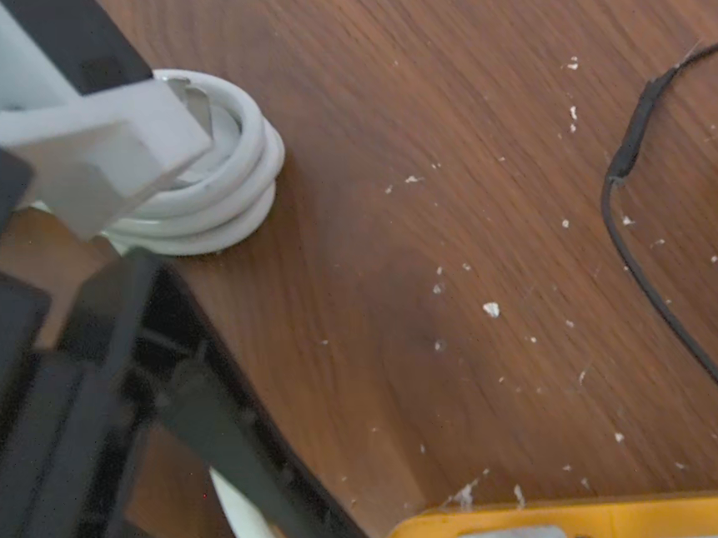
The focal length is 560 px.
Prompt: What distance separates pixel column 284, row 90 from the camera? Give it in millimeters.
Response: 223 millimeters.

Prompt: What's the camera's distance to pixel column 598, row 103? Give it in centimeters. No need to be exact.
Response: The depth is 19 centimeters.

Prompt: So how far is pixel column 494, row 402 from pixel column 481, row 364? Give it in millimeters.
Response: 12 millimeters or so.

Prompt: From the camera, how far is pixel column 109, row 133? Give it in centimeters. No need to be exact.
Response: Around 14 centimeters.

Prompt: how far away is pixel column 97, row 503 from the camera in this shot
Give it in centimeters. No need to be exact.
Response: About 9 centimeters.

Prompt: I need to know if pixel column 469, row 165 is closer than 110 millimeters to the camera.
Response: no

